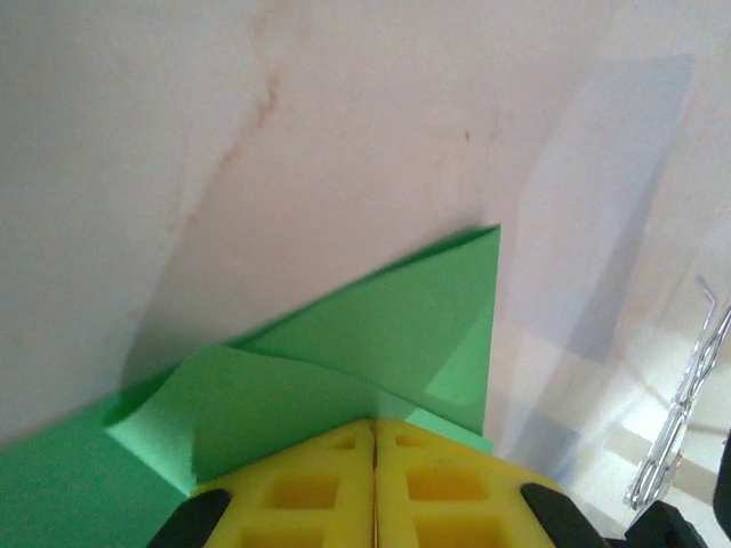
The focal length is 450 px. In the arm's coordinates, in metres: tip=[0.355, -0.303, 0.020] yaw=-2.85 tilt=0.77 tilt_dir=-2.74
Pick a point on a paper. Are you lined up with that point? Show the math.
Paper: pixel (377, 331)
Where the gripper would land if it went straight down: (367, 436)
Gap right in the image ≈ 0.000 m
Gap up in the image ≈ 0.026 m
Image right, in the arm's axes = (cos(yaw), sin(yaw)) = (cos(-2.85), sin(-2.85)) = (-0.958, -0.287)
Image up, in the arm's axes = (-sin(yaw), cos(yaw)) = (0.287, -0.958)
Move = gap right × image right + gap up × image up = 0.000 × (-0.958, -0.287) + 0.026 × (0.287, -0.958) = (0.007, -0.025) m
New position = tip + move = (0.355, -0.303) + (0.007, -0.025) = (0.362, -0.328) m
Distance to move = √(0.007² + (-0.025)²) = 0.026 m
Lined up (within 0.02 m)? 0.026 ≥ 0.02, so no
